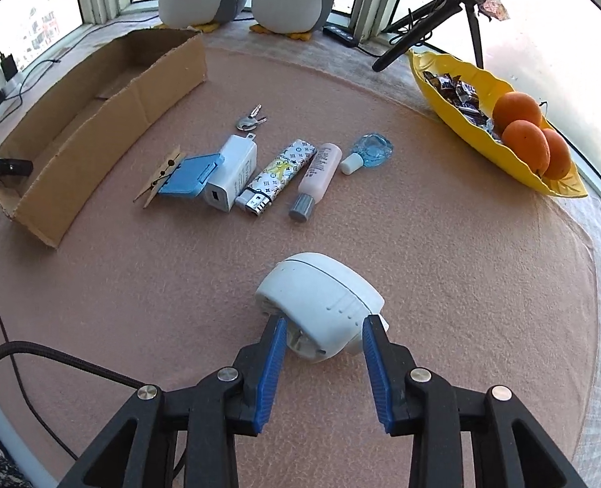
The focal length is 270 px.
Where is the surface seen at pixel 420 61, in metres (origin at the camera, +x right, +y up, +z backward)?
(0.148, 0.239, -0.273)

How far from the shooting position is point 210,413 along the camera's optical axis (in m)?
0.061

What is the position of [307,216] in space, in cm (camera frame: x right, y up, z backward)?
(0.5, 2.0, -19.9)

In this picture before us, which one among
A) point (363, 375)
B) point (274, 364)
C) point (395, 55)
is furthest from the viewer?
point (395, 55)

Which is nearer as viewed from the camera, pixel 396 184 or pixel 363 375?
pixel 363 375

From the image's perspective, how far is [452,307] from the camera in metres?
0.190

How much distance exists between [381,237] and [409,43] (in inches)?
11.13

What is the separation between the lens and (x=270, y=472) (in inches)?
5.22

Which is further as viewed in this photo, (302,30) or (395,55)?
(302,30)

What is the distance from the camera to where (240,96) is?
0.871ft

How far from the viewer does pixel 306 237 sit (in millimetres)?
203

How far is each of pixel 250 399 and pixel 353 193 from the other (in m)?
0.187

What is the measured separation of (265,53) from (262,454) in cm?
44.1

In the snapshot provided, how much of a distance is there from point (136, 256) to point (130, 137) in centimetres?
12.1

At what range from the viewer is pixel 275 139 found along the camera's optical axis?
0.791ft

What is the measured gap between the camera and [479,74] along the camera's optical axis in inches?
11.50

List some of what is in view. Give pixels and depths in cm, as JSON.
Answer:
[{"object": "clothespin", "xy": [160, 177], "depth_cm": 19.7}, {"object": "blue case", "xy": [191, 175], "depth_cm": 17.7}, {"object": "pink bottle", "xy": [317, 175], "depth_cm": 20.4}, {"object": "patterned lighter", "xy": [277, 175], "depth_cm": 21.2}, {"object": "small blue bottle", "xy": [369, 151], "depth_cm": 22.9}, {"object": "white charger", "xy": [231, 173], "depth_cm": 18.1}]

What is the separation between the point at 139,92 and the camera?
0.190m
